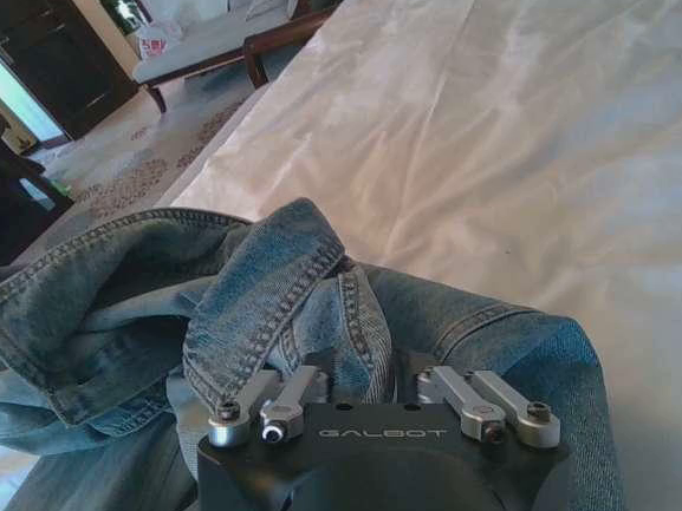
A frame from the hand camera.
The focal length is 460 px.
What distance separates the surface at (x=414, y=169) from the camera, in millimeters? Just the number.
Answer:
573
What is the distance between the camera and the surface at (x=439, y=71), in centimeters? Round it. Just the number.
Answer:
71
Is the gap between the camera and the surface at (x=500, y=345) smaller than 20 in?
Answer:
Yes
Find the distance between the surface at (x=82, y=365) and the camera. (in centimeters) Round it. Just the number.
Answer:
31
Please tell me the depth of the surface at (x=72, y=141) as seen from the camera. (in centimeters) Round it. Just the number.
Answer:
430
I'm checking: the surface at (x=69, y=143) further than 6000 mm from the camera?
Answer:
No
